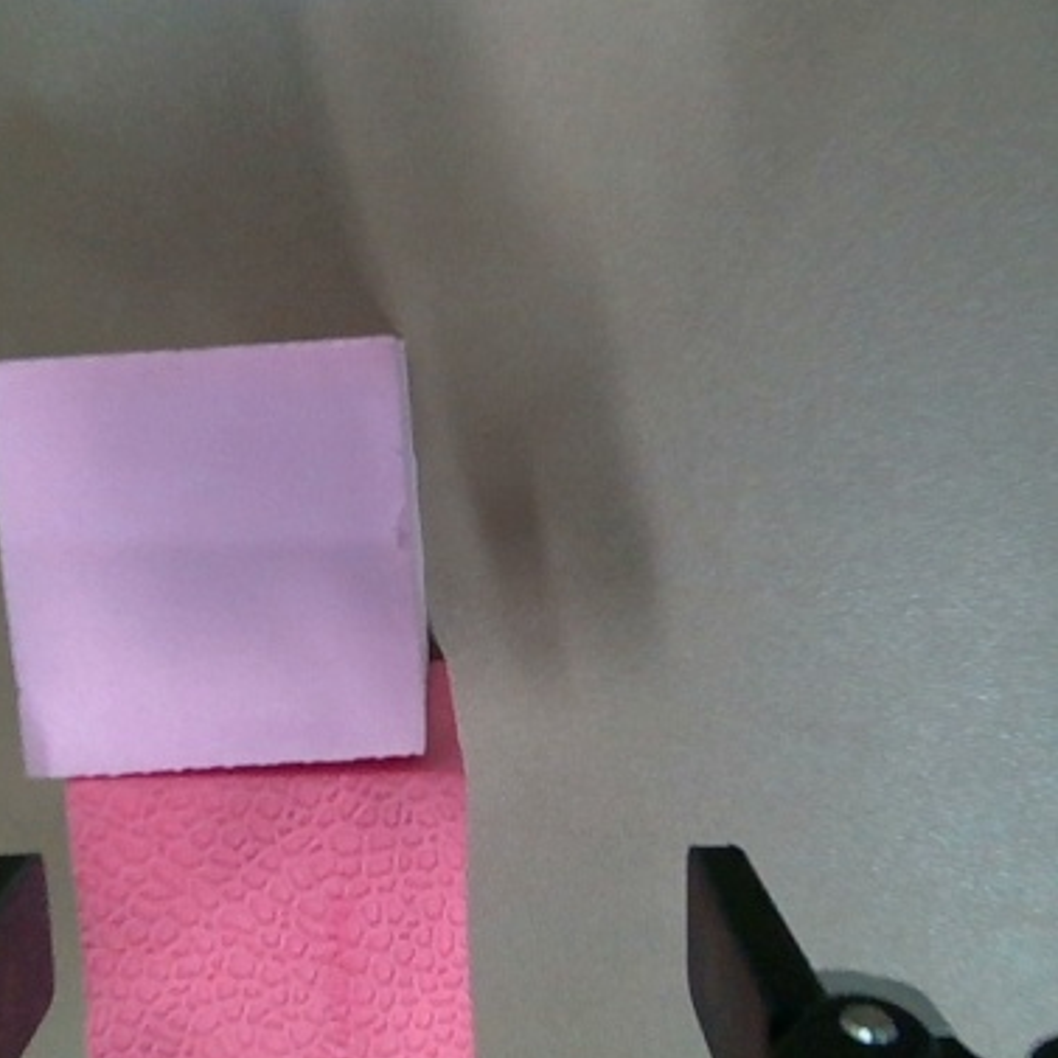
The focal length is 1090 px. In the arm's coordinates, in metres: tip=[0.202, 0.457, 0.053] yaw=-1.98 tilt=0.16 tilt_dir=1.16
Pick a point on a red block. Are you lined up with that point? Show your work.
Red block: pixel (276, 941)
Spot straight below the gripper: (370, 863)
Error right in the image ≈ -0.014 m
Error up in the image ≈ -0.011 m
Image right, in the arm's axes = (cos(yaw), sin(yaw)) = (cos(-1.98), sin(-1.98)) = (-0.398, -0.917)
Image up, in the arm's axes = (-sin(yaw), cos(yaw)) = (0.917, -0.398)
Move = error right · image right + error up · image up = -0.014 · (-0.398, -0.917) + (-0.011) · (0.917, -0.398) = (-0.005, 0.017) m
Target = tip + move = (0.202, 0.457) + (-0.005, 0.017) = (0.197, 0.474) m
Length of the move = √((-0.005)² + 0.017²) = 0.018 m
Lined up (within 0.02 m)? 0.018 < 0.02, so yes
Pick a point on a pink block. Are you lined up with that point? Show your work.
Pink block: pixel (211, 551)
Spot straight below the gripper: (370, 863)
Error right in the image ≈ -0.022 m
Error up in the image ≈ 0.048 m
Image right, in the arm's axes = (cos(yaw), sin(yaw)) = (cos(-1.98), sin(-1.98)) = (-0.398, -0.917)
Image up, in the arm's axes = (-sin(yaw), cos(yaw)) = (0.917, -0.398)
Move = error right · image right + error up · image up = -0.022 · (-0.398, -0.917) + 0.048 · (0.917, -0.398) = (0.053, 0.001) m
Target = tip + move = (0.202, 0.457) + (0.053, 0.001) = (0.255, 0.458) m
Length of the move = √(0.053² + 0.001²) = 0.053 m
Lined up (within 0.02 m)? 0.053 ≥ 0.02, so no
